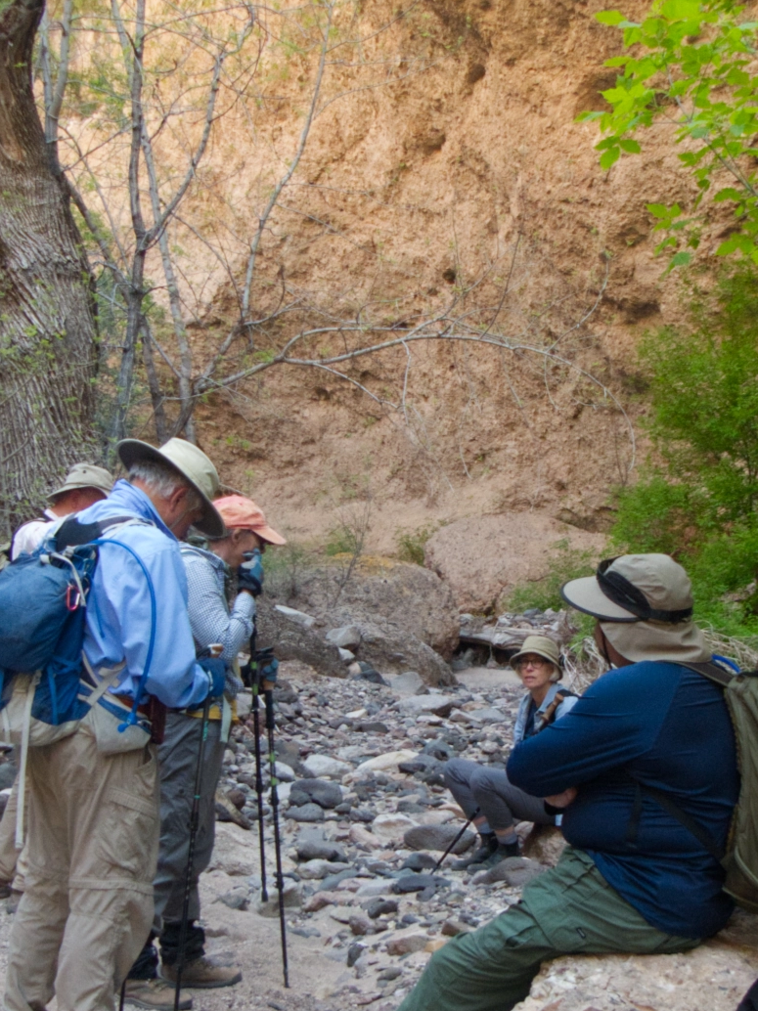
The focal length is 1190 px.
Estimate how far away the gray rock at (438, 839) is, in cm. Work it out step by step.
Edge pixels: (403, 835), (476, 839)
Real size ≈ 40.3 cm
Size in the image = √((476 − 403)² + (839 − 835)²) = 73 px
Depth = focal length × real size / size in the image = 1190 × 40.3 / 73 = 656.9 cm
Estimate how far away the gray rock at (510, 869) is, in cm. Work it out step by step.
Edge pixels: (472, 879), (548, 867)
Real size ≈ 39.2 cm
Size in the image = √((548 − 472)² + (879 − 867)²) = 77 px
Depth = focal length × real size / size in the image = 1190 × 39.2 / 77 = 605.8 cm
